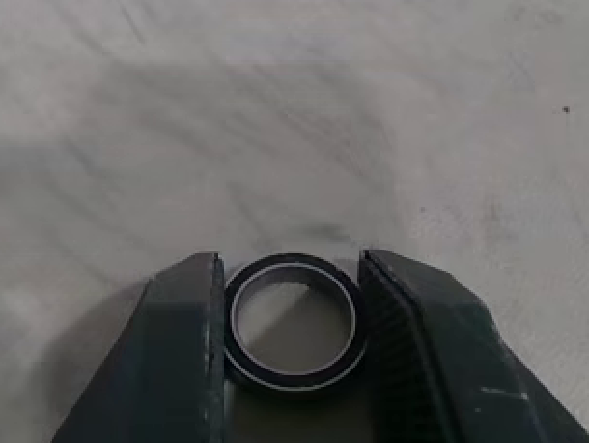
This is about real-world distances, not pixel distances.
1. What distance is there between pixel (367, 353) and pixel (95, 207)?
Roughly 45 mm in a straight line.
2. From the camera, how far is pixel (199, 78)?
The depth is 128 mm.
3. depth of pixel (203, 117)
I'd say 124 mm.
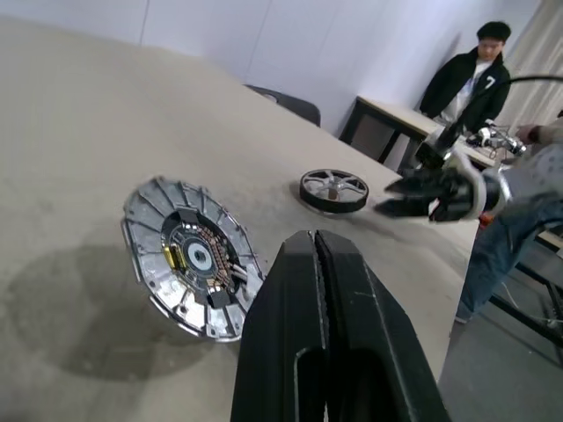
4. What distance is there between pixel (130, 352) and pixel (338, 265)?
Roughly 142 mm in a straight line.
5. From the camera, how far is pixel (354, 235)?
The depth is 384 mm.
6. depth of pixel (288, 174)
I'd say 465 mm.
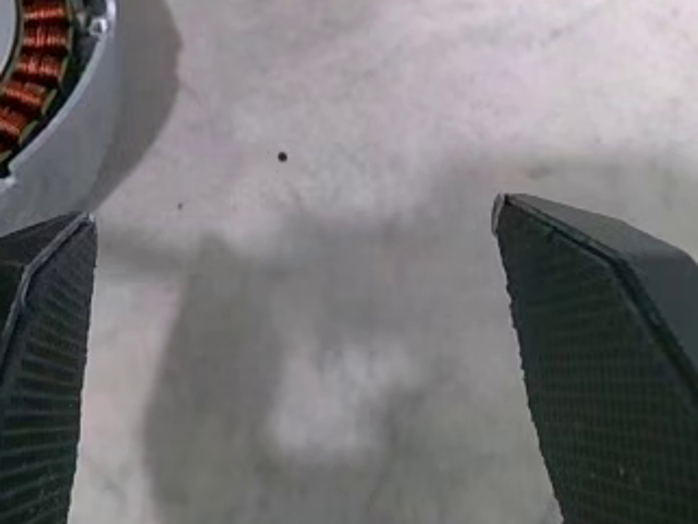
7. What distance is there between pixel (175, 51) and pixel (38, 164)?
Roughly 53 mm in a straight line.
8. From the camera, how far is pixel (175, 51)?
The depth is 170 mm.
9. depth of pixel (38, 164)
I'd say 127 mm.
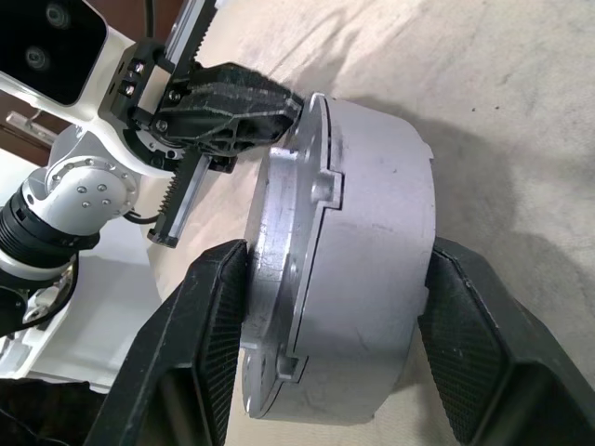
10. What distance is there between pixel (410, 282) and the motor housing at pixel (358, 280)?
Roughly 12 mm in a straight line.
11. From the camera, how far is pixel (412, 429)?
The depth is 103 mm.
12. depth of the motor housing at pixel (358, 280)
I'd say 76 mm.
